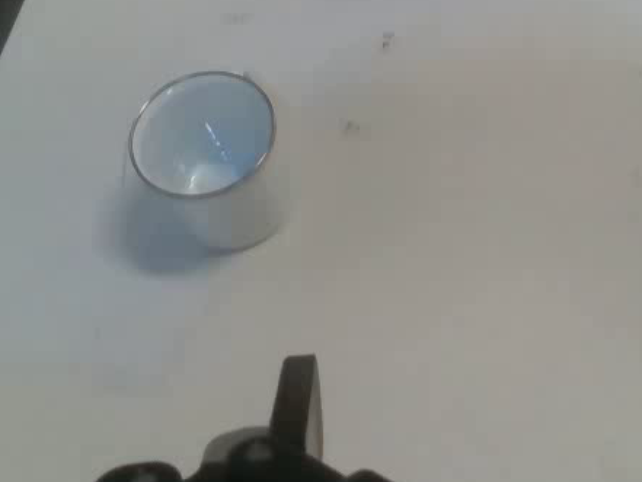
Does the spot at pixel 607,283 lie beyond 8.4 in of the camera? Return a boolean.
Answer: True
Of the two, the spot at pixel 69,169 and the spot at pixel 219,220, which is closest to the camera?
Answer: The spot at pixel 219,220.
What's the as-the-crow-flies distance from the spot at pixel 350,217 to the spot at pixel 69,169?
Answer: ~7.9 in.
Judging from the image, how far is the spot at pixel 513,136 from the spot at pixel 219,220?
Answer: ~7.8 in.
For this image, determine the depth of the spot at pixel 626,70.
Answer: ~22.6 in.
